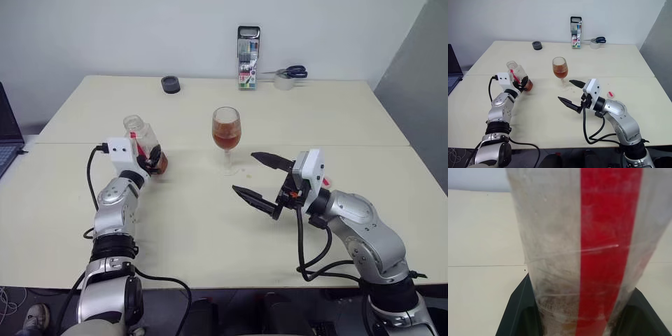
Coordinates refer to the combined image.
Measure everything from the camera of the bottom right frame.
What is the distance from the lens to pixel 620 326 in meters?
0.069

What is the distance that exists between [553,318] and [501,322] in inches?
0.87

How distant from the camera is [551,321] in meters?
0.063

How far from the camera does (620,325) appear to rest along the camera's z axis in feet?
0.225

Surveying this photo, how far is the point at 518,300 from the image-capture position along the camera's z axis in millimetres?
64

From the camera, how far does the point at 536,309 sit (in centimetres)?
6.2

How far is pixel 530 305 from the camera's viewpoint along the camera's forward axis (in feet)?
0.202

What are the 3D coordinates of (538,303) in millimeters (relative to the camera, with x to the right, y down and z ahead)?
(-10, 23, 63)

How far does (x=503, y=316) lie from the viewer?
59 mm

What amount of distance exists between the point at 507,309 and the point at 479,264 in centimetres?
15.7

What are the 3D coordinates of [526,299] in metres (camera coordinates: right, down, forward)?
(-0.016, 0.022, 0.065)

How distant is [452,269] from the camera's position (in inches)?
7.06
